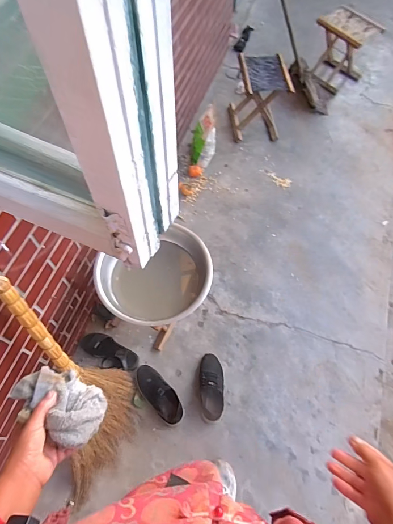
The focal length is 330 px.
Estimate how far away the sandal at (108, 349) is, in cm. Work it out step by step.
Opposite edges: (83, 336), (133, 370)
Real span: about 24.5 cm
Span in pixels = sqrt((133 - 83)^2 + (370 - 336)^2) = 60 px
Distance = focal length * real span / span in pixels = 330 * 24.5 / 60 = 134.8 cm
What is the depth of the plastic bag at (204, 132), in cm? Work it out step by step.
Opposite edges: (210, 104), (204, 168)
Real span: about 34.3 cm
Span in pixels = sqrt((210 - 204)^2 + (168 - 104)^2) = 64 px
Distance = focal length * real span / span in pixels = 330 * 34.3 / 64 = 176.9 cm
